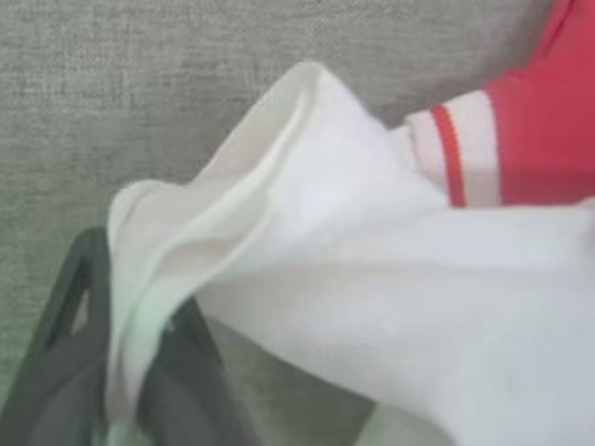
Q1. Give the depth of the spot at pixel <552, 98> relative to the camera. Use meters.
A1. approx. 0.146m

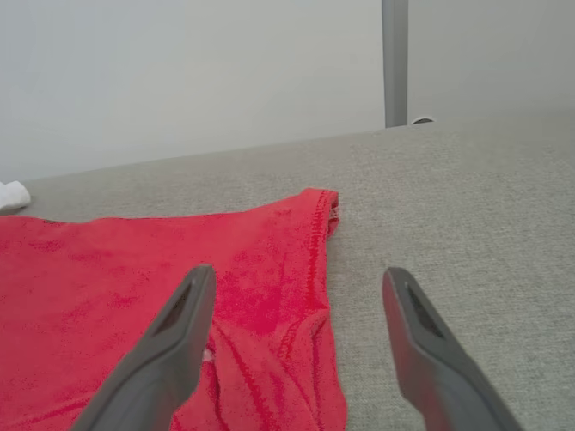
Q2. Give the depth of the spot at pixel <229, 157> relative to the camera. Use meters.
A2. approx. 0.356m

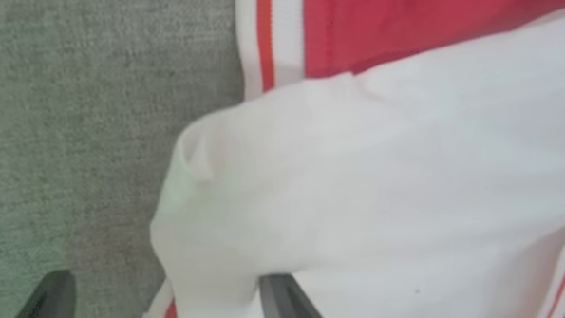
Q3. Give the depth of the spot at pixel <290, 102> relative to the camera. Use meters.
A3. approx. 0.101m

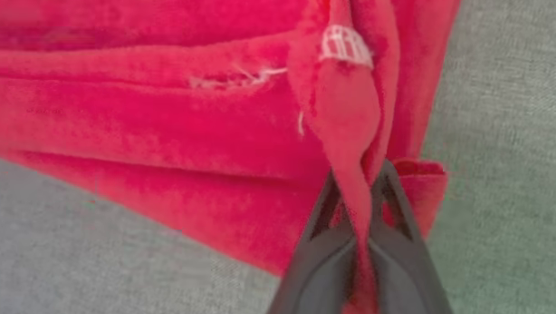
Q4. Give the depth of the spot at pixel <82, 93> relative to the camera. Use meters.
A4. approx. 0.160m

